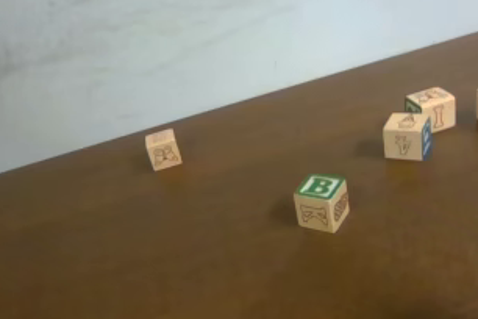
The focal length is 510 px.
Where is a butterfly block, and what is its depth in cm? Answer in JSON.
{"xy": [319, 196], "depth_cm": 37.1}
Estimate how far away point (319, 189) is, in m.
0.378
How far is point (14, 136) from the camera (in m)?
0.622
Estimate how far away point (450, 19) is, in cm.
60.8
